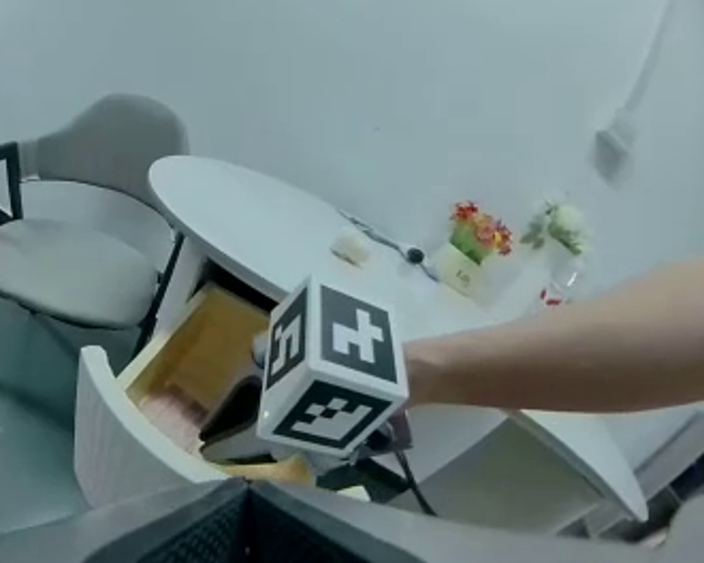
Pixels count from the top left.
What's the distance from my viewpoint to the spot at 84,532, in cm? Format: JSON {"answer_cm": 4.5}
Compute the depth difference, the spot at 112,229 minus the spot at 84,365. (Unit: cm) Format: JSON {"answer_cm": 76.1}
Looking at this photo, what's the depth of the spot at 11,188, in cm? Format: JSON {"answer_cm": 49.6}
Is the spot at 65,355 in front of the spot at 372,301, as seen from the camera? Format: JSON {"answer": false}
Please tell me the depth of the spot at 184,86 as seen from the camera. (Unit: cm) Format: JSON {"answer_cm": 77.9}
